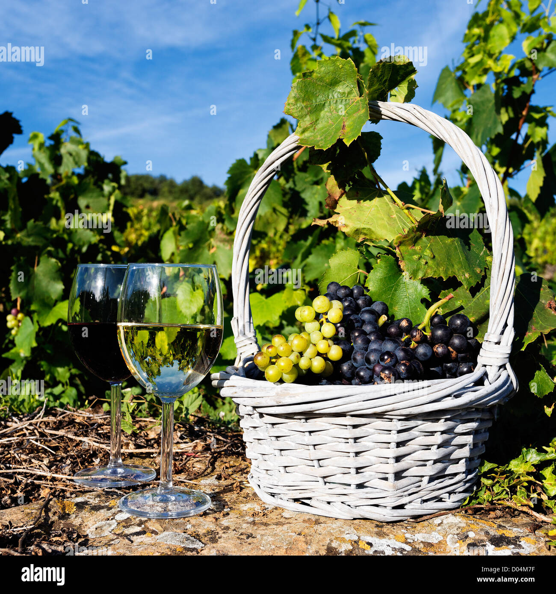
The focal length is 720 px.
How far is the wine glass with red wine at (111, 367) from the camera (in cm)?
64.5
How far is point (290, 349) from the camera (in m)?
0.574
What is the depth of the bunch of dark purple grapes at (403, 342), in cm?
58.6
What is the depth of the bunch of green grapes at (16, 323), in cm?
124.7
